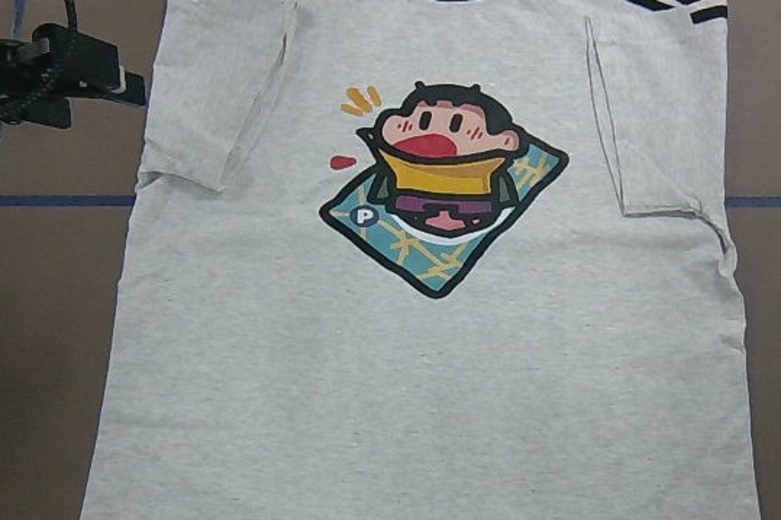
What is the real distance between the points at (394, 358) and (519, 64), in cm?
31.1
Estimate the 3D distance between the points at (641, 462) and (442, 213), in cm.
27.4
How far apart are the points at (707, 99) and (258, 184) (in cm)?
41.5
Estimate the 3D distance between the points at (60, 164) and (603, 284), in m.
0.494
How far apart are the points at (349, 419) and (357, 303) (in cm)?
10.3
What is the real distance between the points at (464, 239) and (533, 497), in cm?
23.1
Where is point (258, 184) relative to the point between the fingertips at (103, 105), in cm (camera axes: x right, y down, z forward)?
7.6, 3.3, 17.5
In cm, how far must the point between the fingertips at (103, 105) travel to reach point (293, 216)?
20.5
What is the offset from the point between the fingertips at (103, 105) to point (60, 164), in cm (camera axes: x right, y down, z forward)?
-10.3, 1.4, 18.2
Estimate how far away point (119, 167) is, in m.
0.905
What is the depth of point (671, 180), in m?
0.895
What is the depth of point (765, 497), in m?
0.811
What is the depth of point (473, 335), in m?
0.854
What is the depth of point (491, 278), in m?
0.868
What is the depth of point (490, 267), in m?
0.870
